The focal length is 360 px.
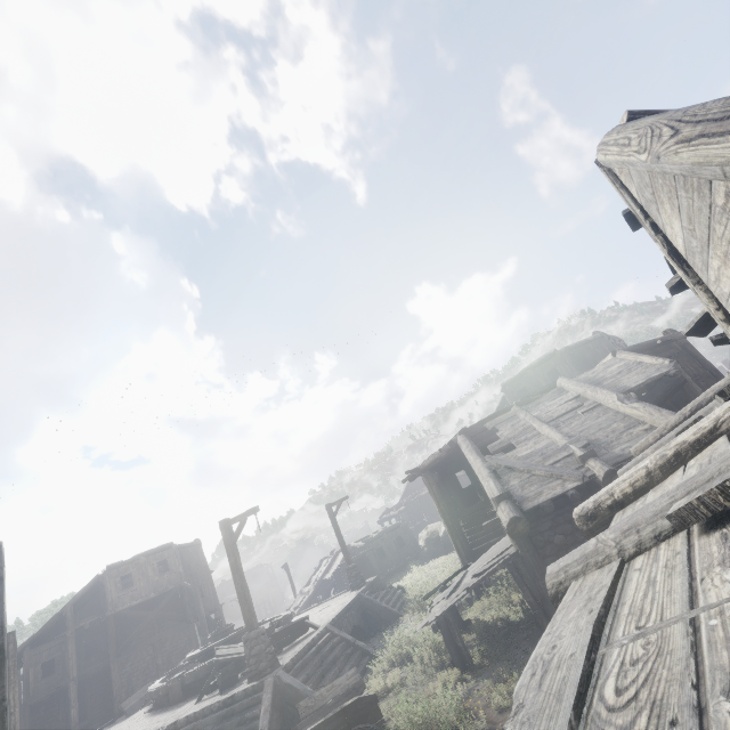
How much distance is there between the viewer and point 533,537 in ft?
31.2

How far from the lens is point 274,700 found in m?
9.77

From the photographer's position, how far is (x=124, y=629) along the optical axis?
2653cm

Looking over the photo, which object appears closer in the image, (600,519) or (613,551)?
(613,551)

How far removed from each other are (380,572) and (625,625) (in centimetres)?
3277

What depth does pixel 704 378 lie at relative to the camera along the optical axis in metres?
13.7

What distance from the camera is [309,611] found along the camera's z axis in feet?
67.5

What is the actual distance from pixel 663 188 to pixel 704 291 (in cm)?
324

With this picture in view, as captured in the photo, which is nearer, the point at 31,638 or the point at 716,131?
the point at 716,131

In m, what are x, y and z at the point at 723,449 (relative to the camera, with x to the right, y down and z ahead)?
(2.79, 0.66, 2.84)

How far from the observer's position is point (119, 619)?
2667 cm

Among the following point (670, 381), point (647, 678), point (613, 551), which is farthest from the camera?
point (670, 381)

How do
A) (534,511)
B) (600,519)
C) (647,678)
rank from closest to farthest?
(647,678) < (600,519) < (534,511)

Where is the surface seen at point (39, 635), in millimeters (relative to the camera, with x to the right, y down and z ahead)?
(-23183, 19285, 25984)

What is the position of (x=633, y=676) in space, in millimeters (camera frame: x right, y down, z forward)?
(987, 1146, 1341)

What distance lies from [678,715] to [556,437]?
1164cm

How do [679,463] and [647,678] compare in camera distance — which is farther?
[679,463]

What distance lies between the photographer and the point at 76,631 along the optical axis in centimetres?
2700

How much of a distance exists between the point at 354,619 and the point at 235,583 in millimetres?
6559

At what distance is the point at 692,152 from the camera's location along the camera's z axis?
2180 mm

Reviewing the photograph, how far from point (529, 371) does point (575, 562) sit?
24.5 metres

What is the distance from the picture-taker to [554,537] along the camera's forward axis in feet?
30.6

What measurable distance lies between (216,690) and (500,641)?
32.2 ft
